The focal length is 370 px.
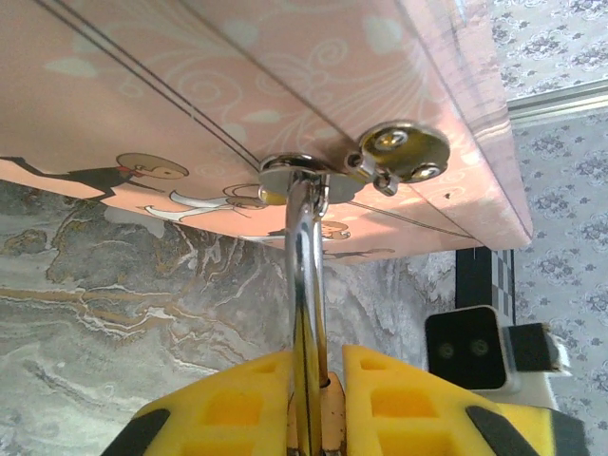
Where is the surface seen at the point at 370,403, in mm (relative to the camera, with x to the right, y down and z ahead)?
(11, 30, 65)

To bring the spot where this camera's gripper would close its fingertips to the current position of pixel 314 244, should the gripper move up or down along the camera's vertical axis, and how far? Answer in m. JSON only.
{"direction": "up", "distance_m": 0.032}

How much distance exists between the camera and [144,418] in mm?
61

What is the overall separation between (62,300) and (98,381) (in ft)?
0.09

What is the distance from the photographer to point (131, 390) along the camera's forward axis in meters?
0.12

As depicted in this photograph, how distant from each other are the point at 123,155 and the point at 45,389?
7.7 cm

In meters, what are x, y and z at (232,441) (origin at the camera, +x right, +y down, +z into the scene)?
(-0.012, 0.033, 0.057)

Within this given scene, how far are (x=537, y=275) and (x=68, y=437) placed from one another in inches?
27.57

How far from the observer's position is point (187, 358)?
0.452 ft

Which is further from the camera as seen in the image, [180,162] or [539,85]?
[539,85]

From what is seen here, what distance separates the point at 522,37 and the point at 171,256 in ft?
2.16

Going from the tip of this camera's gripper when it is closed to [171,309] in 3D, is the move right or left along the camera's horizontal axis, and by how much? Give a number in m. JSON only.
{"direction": "left", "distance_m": 0.051}

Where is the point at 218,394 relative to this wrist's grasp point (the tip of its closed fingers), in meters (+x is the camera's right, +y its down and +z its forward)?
(-0.019, -0.003, -0.022)

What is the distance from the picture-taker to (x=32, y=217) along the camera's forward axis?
0.329ft

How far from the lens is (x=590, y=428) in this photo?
1.763 ft

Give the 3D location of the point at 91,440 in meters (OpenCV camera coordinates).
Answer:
(-0.064, 0.063, 0.109)

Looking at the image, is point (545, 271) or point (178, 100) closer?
point (178, 100)

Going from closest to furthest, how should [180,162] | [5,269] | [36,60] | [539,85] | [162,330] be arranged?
1. [36,60]
2. [180,162]
3. [5,269]
4. [162,330]
5. [539,85]

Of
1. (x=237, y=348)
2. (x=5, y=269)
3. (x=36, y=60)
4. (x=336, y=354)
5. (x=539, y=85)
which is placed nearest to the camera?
(x=36, y=60)

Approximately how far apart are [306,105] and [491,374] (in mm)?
182

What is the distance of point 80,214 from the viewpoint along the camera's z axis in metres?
0.11

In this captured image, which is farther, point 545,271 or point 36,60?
point 545,271

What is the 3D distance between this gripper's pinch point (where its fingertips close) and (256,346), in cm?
8.1

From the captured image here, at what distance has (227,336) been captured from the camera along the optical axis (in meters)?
0.15

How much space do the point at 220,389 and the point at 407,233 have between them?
0.08 m

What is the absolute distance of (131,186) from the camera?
3.29 inches

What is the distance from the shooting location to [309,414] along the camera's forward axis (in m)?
0.07
